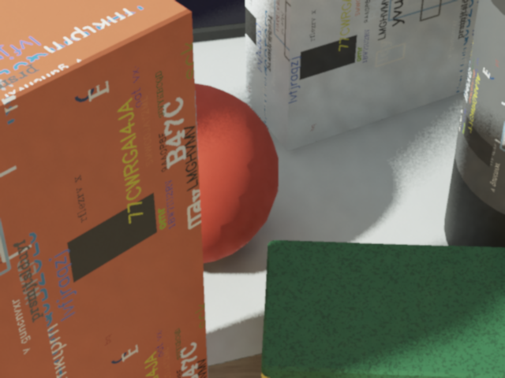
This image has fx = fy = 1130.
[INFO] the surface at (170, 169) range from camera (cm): 31
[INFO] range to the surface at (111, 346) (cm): 34
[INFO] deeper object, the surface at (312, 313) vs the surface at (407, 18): surface at (407, 18)
